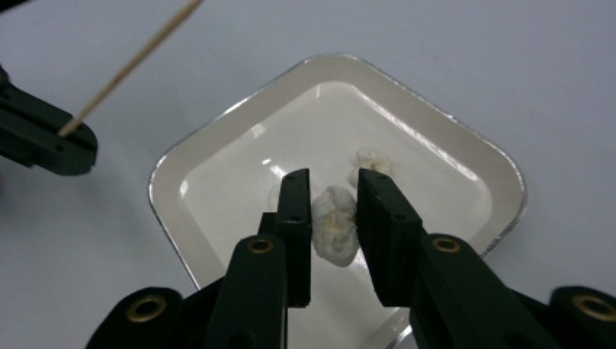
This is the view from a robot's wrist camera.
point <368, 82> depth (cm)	19.7
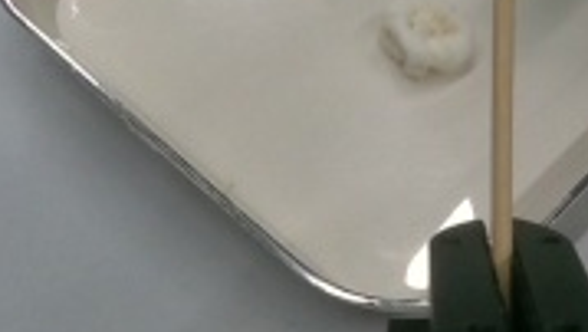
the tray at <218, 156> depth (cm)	17.5
